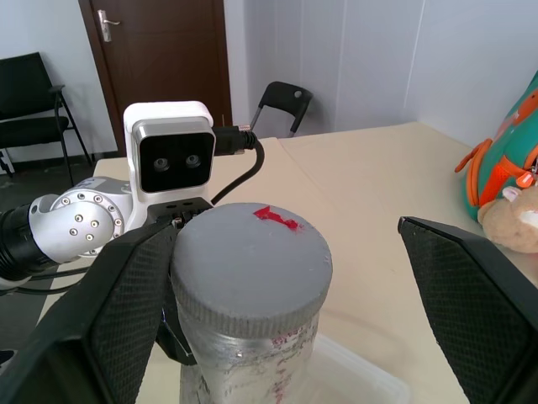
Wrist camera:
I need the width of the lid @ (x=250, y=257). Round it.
~5 cm
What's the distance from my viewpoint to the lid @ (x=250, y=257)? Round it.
~10 cm
